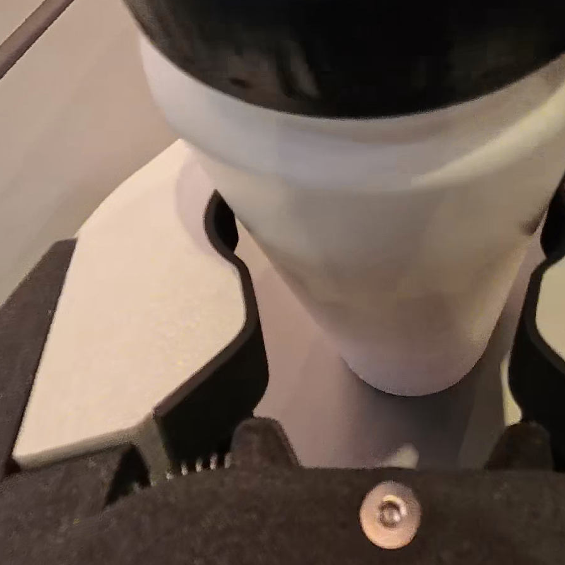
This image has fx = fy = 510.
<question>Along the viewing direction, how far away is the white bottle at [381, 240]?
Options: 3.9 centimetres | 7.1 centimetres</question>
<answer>7.1 centimetres</answer>
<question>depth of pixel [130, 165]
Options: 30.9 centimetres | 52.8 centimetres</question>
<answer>30.9 centimetres</answer>
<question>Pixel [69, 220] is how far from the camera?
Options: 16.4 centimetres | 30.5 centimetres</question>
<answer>30.5 centimetres</answer>
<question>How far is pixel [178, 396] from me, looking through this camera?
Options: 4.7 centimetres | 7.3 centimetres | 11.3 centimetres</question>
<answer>7.3 centimetres</answer>
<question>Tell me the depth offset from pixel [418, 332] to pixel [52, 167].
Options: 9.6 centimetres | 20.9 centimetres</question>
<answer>20.9 centimetres</answer>
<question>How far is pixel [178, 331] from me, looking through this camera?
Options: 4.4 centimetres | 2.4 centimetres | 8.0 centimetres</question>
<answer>8.0 centimetres</answer>
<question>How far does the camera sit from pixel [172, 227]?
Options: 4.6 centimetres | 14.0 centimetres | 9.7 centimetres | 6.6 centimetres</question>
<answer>9.7 centimetres</answer>
